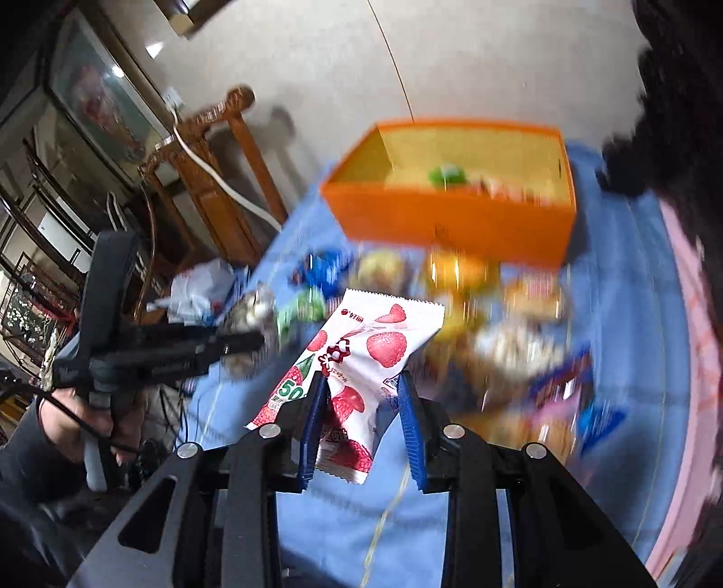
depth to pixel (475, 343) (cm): 26.6
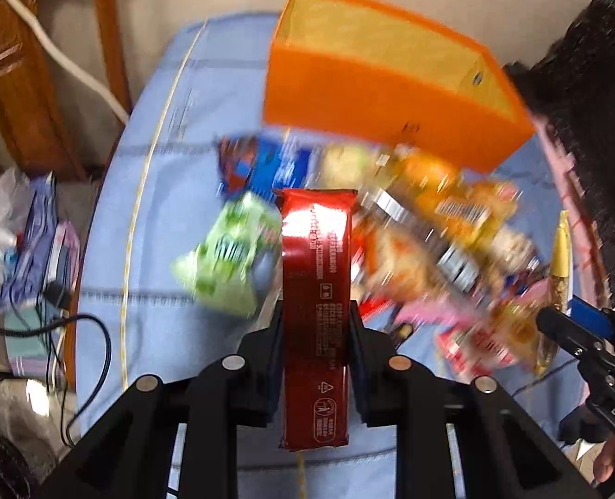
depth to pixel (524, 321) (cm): 24.9
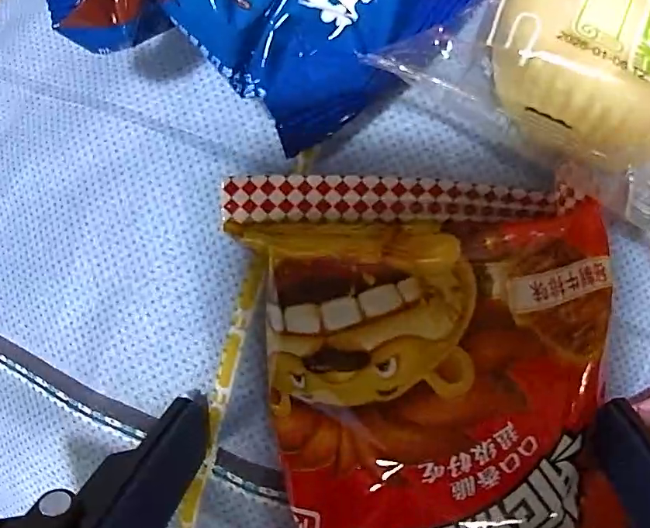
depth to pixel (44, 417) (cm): 12.0
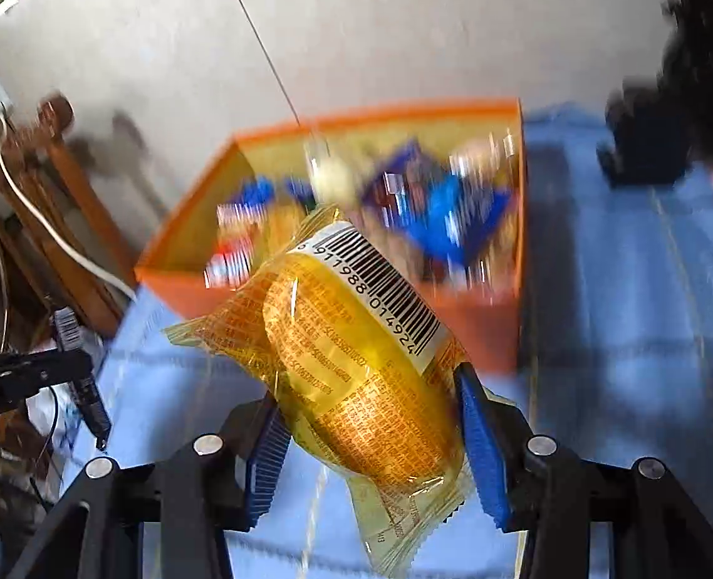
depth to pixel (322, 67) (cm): 40.8
